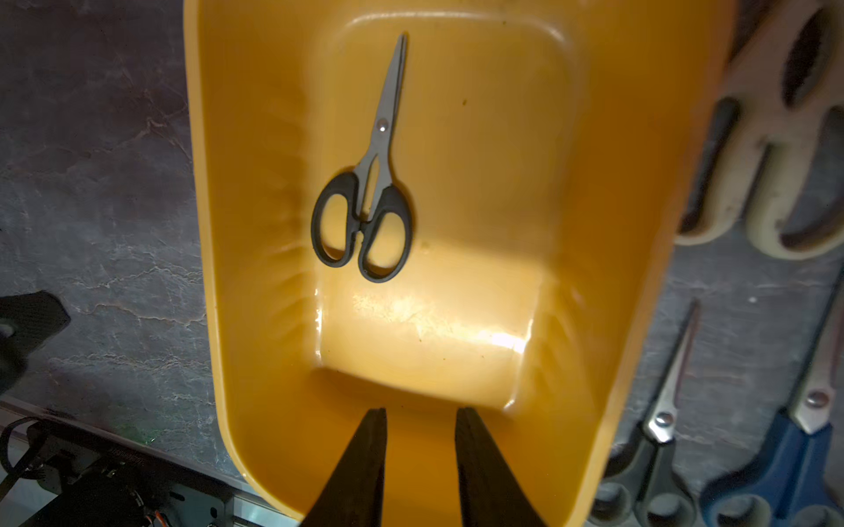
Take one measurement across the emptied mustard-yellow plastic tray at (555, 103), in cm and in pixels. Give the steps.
True span ~ 16.6 cm
Opposite edges: (203, 263), (667, 263)
Span in the image = 667 - 203 = 464 px
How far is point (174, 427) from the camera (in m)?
0.243
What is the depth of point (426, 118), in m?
0.152
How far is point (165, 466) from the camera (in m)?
0.251
